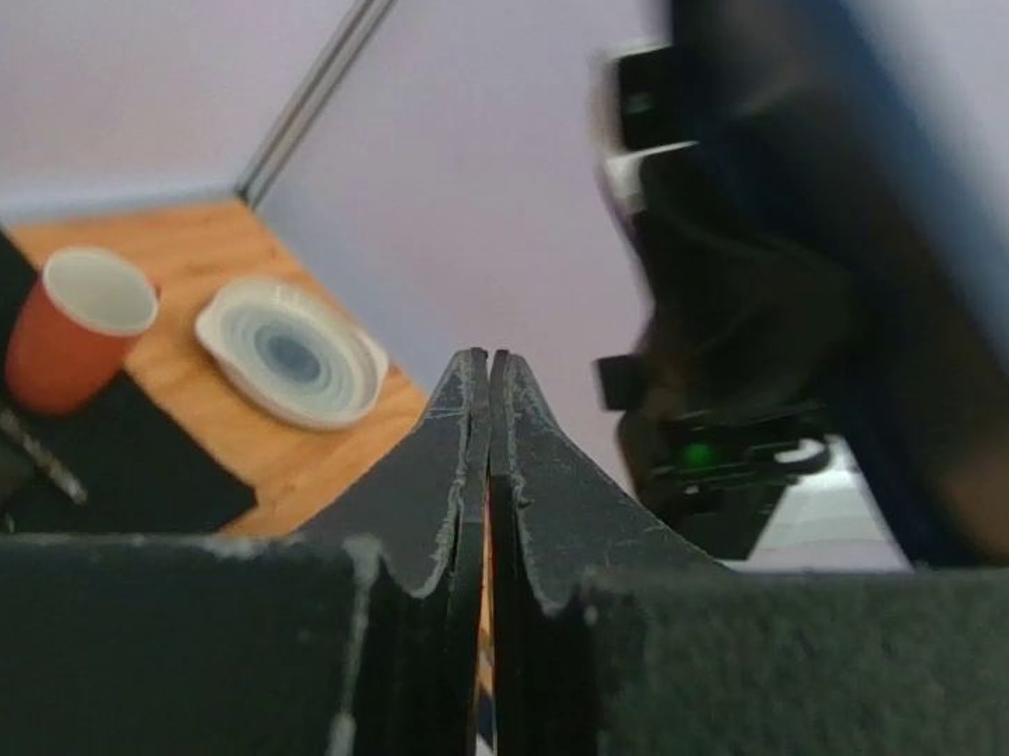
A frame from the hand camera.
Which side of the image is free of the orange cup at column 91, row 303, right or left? right
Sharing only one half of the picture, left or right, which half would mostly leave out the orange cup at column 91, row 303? right
